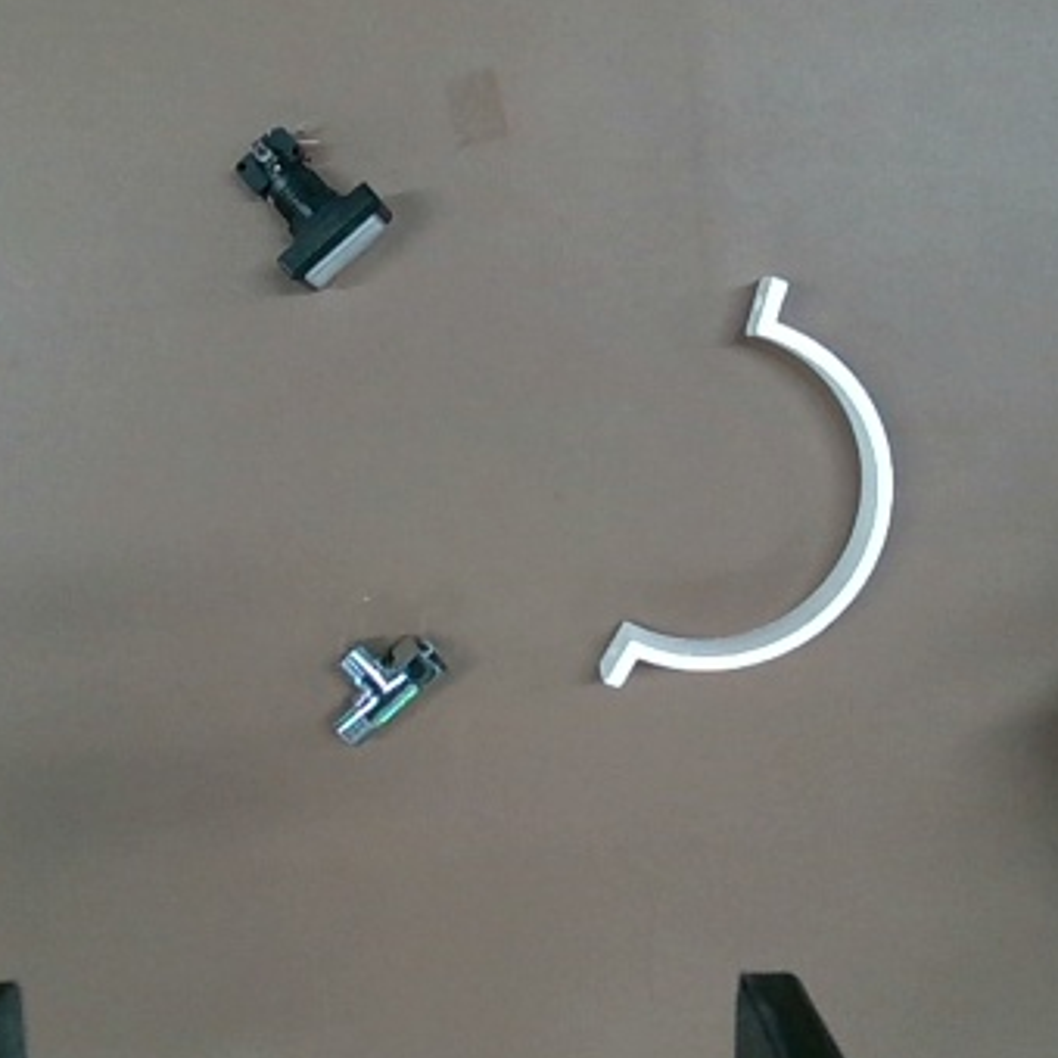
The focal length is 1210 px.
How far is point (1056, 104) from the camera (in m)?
0.519
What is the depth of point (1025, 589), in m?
0.558
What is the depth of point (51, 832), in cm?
58.5
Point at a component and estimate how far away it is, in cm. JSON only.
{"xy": [334, 231], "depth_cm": 50.4}
